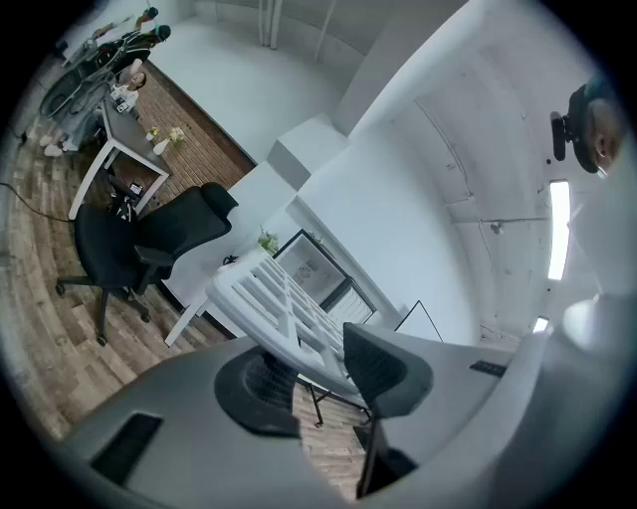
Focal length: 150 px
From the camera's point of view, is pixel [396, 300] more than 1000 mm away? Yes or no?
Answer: Yes
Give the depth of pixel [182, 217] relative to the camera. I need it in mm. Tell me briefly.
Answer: I'd estimate 755 mm.
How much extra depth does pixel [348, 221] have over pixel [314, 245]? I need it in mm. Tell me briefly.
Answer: 494 mm behind.
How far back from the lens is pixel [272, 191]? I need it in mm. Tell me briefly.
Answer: Approximately 1108 mm.
